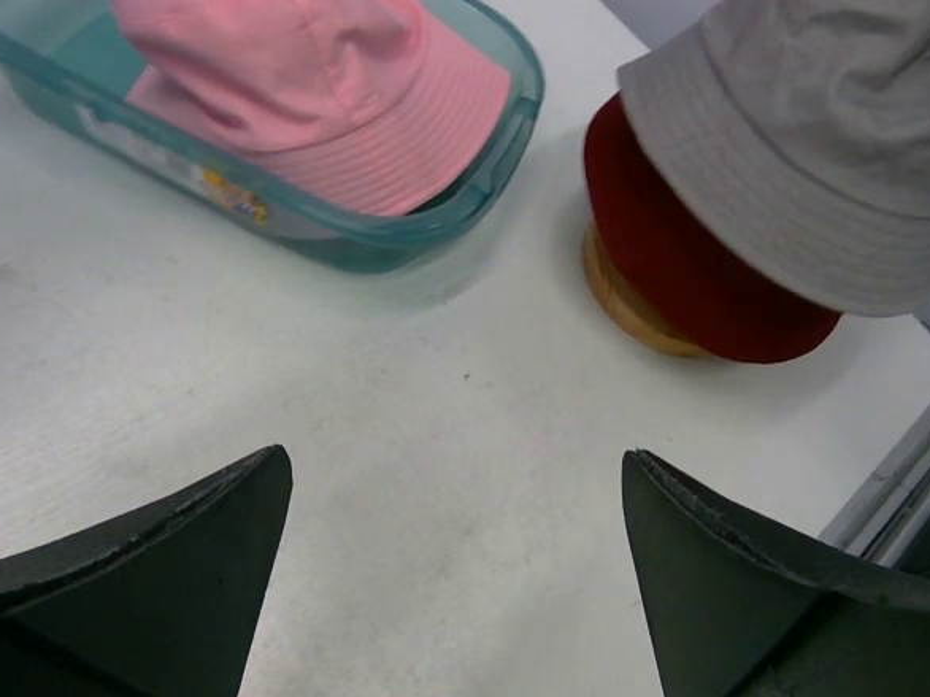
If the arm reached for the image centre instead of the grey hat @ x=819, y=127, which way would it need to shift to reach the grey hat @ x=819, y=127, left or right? Right.
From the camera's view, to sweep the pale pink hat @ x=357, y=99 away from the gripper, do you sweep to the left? Yes.
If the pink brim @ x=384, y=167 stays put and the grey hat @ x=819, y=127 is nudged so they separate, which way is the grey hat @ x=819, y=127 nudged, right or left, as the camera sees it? Right.
